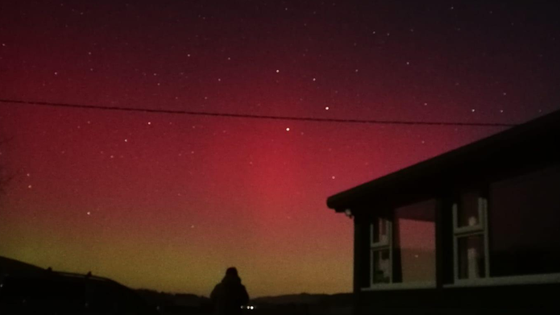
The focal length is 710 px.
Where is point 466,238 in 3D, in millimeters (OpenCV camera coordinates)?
(2661, 1152, 10046)

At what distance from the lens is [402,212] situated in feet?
39.2

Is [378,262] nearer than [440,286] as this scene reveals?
No

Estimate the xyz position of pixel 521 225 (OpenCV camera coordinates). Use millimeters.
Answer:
(3512, 995, 10178)

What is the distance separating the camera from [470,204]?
10050mm

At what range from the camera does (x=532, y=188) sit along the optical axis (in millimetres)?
9650

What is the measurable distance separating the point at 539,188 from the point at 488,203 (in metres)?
0.83

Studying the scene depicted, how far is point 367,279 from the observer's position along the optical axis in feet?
42.2

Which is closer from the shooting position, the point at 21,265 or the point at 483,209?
the point at 483,209

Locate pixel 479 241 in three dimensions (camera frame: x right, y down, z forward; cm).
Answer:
(279, 117, 982)

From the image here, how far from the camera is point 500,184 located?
9375mm

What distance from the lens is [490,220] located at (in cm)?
957

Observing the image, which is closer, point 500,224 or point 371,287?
point 500,224

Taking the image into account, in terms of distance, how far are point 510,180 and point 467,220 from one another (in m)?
1.21

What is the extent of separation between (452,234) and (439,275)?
619mm

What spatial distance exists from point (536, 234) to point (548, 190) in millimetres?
716

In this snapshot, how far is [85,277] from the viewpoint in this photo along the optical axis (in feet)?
46.5

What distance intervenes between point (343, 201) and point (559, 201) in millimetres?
4297

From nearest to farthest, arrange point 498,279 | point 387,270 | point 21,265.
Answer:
point 498,279 → point 387,270 → point 21,265

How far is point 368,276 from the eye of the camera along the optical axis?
12.9 m

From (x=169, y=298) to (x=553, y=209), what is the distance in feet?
53.1

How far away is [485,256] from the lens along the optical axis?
367 inches

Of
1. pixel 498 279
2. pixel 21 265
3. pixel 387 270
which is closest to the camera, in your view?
pixel 498 279
